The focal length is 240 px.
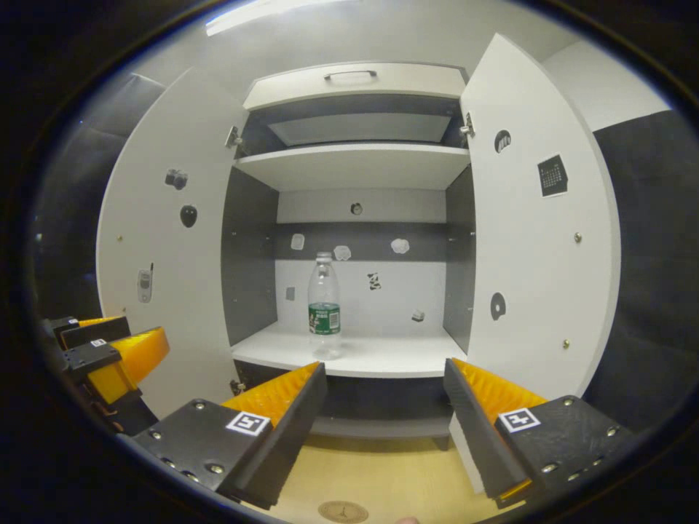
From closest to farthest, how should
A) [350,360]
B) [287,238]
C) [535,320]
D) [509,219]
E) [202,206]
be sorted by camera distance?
1. [535,320]
2. [509,219]
3. [202,206]
4. [350,360]
5. [287,238]

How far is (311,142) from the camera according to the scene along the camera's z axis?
0.638 m

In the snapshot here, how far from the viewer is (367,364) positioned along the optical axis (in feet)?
1.284

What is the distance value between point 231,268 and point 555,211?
561 millimetres

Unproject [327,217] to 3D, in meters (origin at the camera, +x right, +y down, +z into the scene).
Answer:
(-0.066, -0.144, 0.660)

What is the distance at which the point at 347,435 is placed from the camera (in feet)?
1.300

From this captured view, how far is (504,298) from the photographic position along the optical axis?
0.250m

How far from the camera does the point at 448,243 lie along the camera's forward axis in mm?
589

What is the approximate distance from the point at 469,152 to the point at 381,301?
485mm

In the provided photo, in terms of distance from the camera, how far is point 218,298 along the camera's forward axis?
38.8cm

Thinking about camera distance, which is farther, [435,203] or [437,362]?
[435,203]

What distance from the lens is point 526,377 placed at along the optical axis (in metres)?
0.165

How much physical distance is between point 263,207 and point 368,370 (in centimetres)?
52.1

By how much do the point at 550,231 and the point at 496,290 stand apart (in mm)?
143

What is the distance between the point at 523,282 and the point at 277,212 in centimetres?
65.6

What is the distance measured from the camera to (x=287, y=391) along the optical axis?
0.335ft

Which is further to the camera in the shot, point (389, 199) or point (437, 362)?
point (389, 199)

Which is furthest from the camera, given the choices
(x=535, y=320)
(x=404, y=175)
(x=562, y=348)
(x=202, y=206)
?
(x=404, y=175)

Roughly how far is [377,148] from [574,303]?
0.413 m

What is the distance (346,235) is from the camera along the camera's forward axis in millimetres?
652

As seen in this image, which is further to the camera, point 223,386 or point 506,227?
point 223,386

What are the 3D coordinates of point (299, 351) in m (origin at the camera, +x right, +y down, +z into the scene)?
(-0.112, 0.215, 0.454)

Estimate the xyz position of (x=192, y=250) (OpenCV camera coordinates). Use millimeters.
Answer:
(-264, -23, 322)
